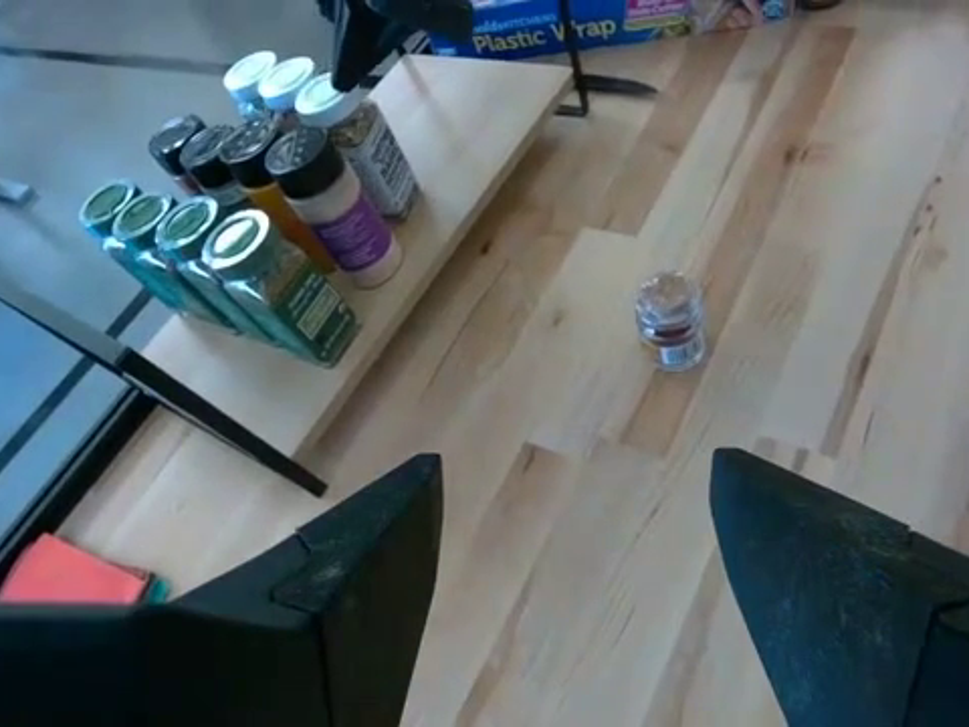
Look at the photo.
<question>Can you estimate how wide the small jar located at (669, 303) actually is, in centimetres? A rough figure will do. Return JSON.</question>
<answer>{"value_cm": 4}</answer>
<question>In three-dimensional space, how far apart are the white lid located at (291, 71) and the small jar located at (669, 303), in centimetres? A rough figure will do. Return JSON.</question>
<answer>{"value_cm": 32}</answer>
